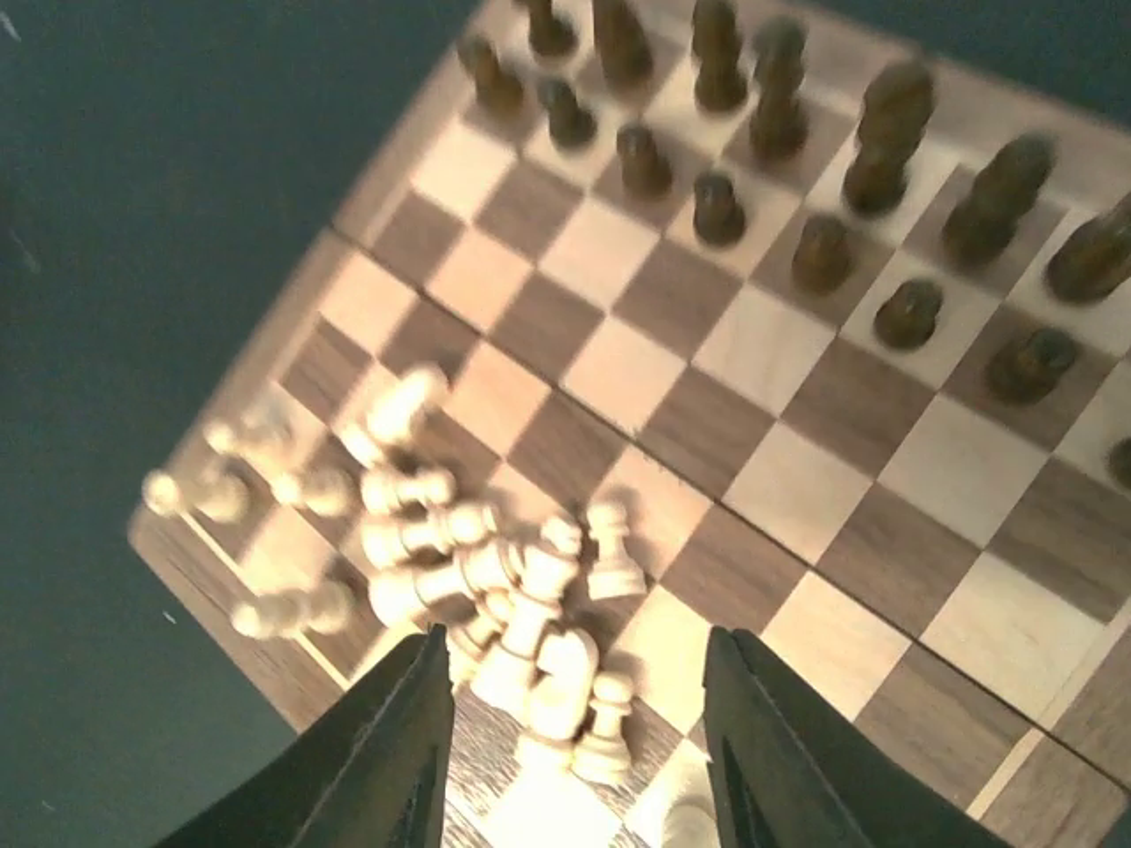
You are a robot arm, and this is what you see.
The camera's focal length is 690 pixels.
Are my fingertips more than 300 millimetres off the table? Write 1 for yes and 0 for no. 0
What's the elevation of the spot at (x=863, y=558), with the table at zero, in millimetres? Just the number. 24
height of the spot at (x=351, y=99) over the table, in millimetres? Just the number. 0
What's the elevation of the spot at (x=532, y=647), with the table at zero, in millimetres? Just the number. 35
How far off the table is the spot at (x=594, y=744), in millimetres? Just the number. 36
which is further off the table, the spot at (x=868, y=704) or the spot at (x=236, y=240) spot at (x=868, y=704)
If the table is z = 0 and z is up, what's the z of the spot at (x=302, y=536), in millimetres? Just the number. 24
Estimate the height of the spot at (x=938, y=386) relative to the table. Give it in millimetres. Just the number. 24
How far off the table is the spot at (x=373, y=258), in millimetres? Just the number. 24
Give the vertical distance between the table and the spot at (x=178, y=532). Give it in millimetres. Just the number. 24
